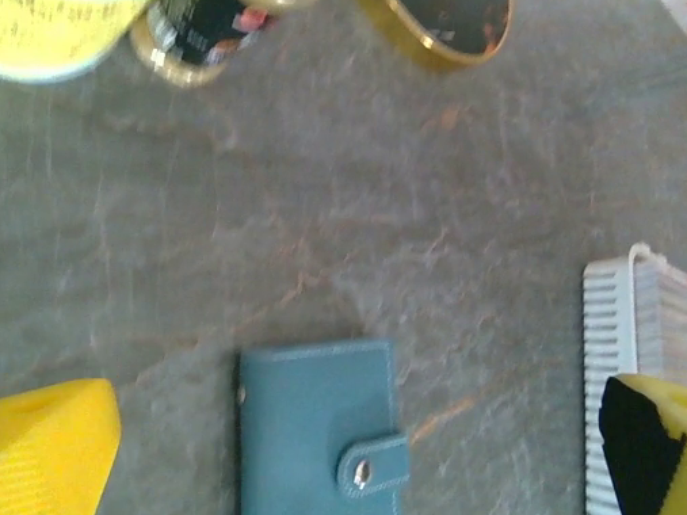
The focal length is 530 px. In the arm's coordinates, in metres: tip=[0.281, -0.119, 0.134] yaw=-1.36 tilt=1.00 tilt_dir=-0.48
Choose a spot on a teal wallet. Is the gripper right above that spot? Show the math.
Teal wallet: pixel (323, 445)
Spot straight below the gripper: (110, 378)
Gap right in the picture: about 0.079 m
Gap up in the picture: about -0.029 m
Picture right, in the arm's axes = (cos(yaw), sin(yaw)) = (cos(-1.36), sin(-1.36)) = (0.209, -0.978)
Picture up, in the arm's axes = (-sin(yaw), cos(yaw)) = (0.978, 0.209)
Move = gap right * picture right + gap up * picture up = 0.079 * (0.209, -0.978) + (-0.029) * (0.978, 0.209) = (-0.012, -0.083) m
Target = tip + move = (0.281, -0.119) + (-0.012, -0.083) = (0.269, -0.202) m
Length of the move = sqrt((-0.012)^2 + (-0.083)^2) = 0.084 m
Lined up (within 0.02 m)? 0.084 >= 0.02, so no
